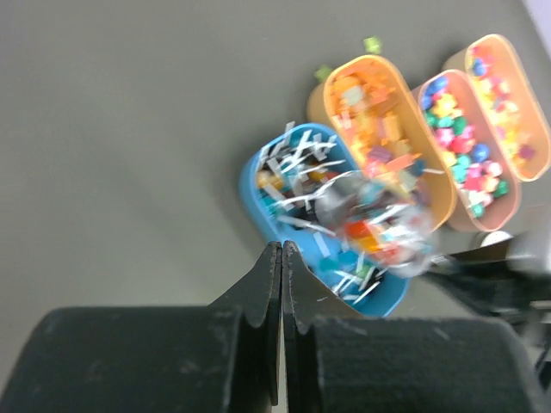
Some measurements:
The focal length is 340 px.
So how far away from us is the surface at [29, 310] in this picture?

around 23 cm

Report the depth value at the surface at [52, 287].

around 24 cm

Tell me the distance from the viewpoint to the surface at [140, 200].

around 27 cm

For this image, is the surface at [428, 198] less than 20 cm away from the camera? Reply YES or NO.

NO

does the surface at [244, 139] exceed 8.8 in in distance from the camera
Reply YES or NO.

YES

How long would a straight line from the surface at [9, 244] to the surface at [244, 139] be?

around 20 cm

